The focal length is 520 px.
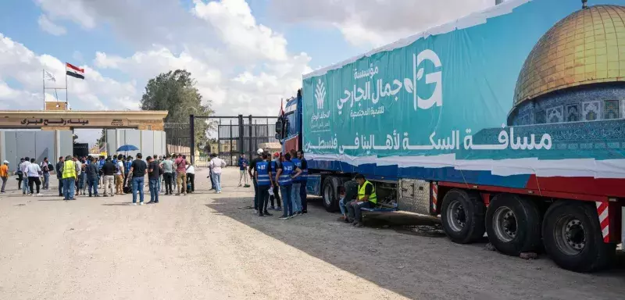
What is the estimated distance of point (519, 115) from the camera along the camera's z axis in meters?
7.50

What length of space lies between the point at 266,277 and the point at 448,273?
2.43 meters

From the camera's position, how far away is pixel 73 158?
21078mm

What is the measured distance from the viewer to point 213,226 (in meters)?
11.9

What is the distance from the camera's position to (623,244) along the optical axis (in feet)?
20.3

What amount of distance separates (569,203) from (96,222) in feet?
34.6

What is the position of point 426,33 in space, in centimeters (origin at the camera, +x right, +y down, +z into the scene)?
(211, -216, 975)

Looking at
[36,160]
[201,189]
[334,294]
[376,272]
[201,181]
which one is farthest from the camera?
[36,160]

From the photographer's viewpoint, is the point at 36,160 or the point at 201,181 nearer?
the point at 201,181

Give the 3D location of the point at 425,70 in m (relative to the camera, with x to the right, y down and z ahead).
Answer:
(2.10, -1.48, 9.77)

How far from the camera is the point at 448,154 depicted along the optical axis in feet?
29.8

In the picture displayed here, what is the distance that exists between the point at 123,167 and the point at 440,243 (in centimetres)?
1580

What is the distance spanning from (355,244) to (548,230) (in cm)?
325

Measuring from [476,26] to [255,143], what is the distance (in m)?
31.6

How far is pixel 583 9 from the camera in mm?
6629

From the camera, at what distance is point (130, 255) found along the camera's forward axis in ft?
28.1

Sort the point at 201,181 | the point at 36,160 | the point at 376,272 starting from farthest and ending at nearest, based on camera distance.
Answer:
the point at 36,160
the point at 201,181
the point at 376,272

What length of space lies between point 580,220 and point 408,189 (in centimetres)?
407

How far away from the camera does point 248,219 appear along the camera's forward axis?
516 inches

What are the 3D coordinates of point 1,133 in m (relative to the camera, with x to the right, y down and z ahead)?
(-20.94, -1.13, 35.28)

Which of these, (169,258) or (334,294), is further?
(169,258)

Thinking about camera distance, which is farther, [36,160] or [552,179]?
[36,160]

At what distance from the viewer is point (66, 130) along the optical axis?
36.4 metres
